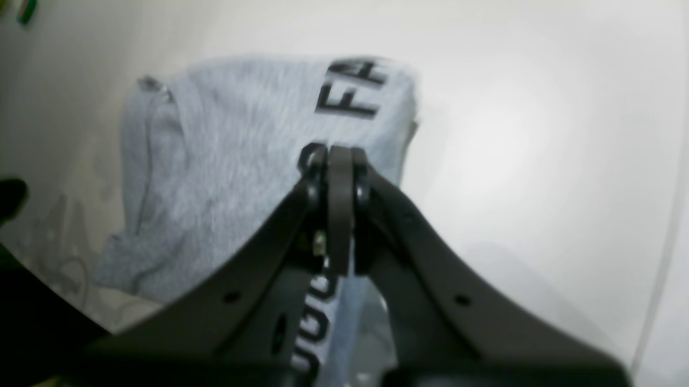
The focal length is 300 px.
Which is further into the scene, the point at <127, 54> or the point at <684, 147>? Answer: point at <127, 54>
Is it the point at <184, 193> or the point at <577, 116> that's farther from the camera? Answer: point at <184, 193>
Guess how far the point at <445, 23> is from the lens. (in cm) Number only. Answer: 19.4
Now determine: the point at <381, 46> or the point at <262, 296>, which is farther from the camera? Answer: point at <381, 46>
Between the point at <684, 147> and the point at <127, 54>, what's the distance? (in cm) Number only. Answer: 46.4
